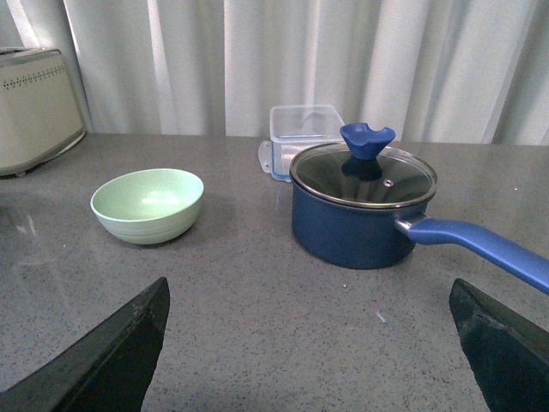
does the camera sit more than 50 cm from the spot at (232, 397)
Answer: no
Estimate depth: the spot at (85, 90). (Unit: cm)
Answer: Depth: 73.7 cm.
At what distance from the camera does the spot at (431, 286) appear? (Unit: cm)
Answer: The depth is 36.7 cm.
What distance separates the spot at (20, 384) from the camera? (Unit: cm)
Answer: Somewhere near 6.1 cm.
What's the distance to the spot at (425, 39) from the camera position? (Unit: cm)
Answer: Maybe 66.1 cm.
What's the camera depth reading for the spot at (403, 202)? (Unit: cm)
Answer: That's 34.3 cm.
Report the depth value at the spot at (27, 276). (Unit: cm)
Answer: 37.9 cm, roughly.
